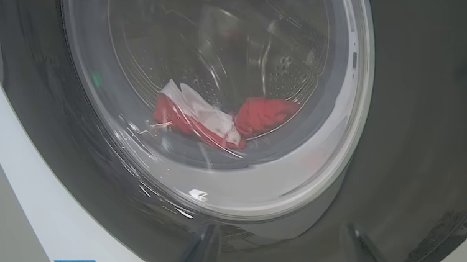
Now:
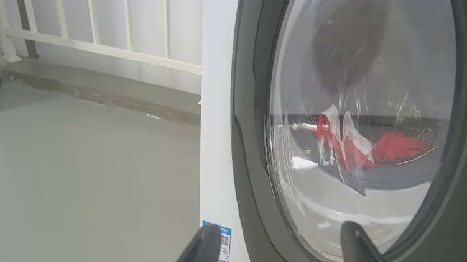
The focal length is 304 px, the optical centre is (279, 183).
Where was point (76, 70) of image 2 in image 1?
out of view
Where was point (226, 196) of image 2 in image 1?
[70, 225]
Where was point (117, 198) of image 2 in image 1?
out of view
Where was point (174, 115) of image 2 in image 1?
hidden
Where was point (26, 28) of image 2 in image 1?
out of view
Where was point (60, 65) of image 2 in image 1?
out of view
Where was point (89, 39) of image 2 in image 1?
out of view
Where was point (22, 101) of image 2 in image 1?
out of view
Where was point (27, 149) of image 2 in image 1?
out of view
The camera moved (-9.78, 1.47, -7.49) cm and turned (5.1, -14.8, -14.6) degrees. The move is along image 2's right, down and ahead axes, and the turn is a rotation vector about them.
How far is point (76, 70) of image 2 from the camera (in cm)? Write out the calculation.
Match in image 1: out of view, so can't triangulate
Estimated depth ≈ 148.0 cm
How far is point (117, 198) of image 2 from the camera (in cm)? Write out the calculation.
Match in image 1: out of view, so can't triangulate
Estimated depth ≈ 86.6 cm
